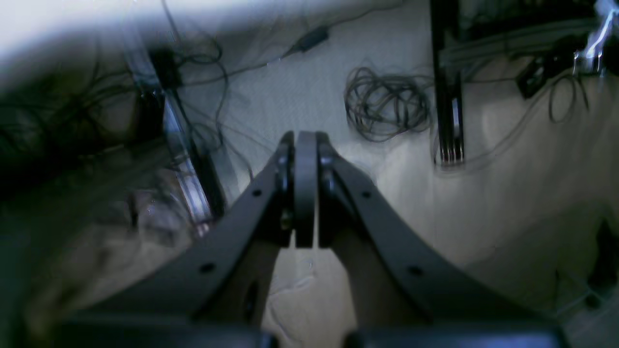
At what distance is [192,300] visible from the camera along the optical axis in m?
0.047

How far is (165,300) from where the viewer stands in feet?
0.156

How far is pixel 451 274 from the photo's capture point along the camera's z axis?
0.055 metres

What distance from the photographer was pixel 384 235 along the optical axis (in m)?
0.065

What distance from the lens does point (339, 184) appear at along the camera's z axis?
0.086 m

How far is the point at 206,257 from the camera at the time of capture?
0.058 m

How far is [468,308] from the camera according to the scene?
1.87 inches

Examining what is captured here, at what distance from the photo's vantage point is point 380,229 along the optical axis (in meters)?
0.066
